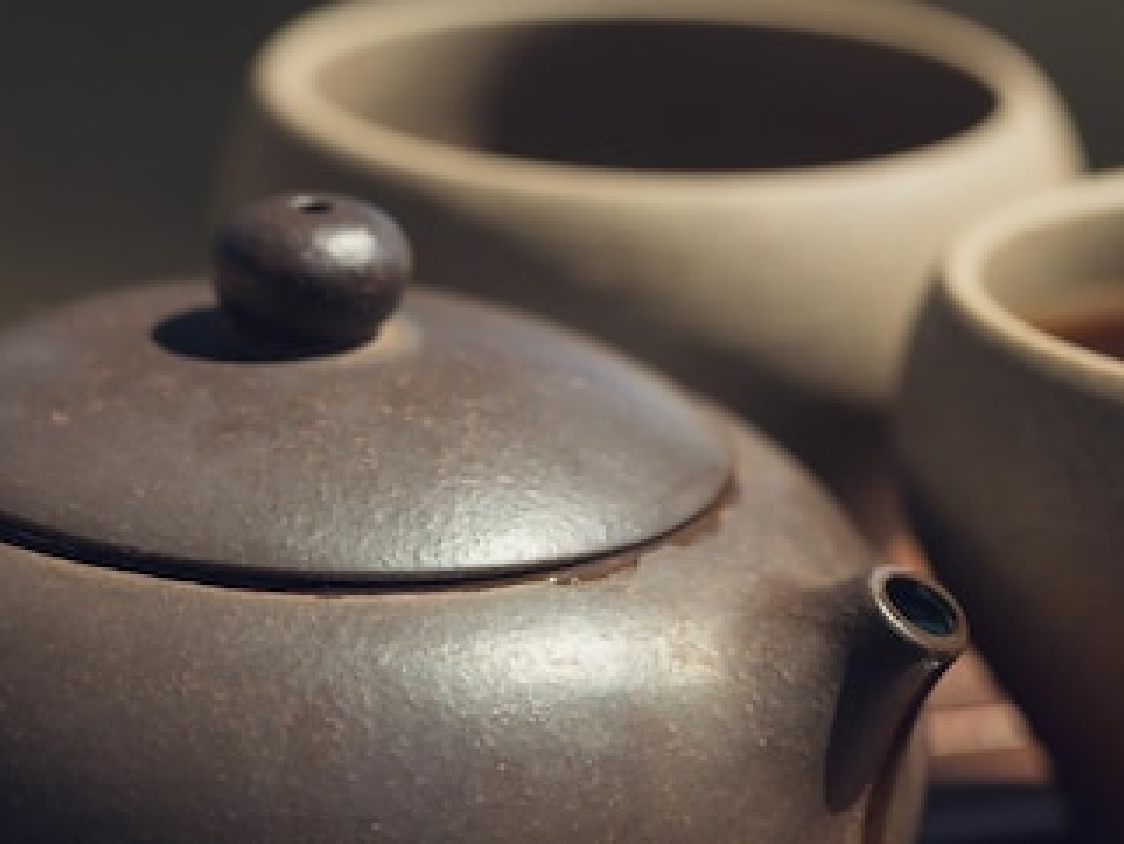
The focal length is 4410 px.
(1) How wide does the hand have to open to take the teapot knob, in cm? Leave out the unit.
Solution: 1.4
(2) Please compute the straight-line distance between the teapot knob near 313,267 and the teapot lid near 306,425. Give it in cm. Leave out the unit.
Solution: 1.2
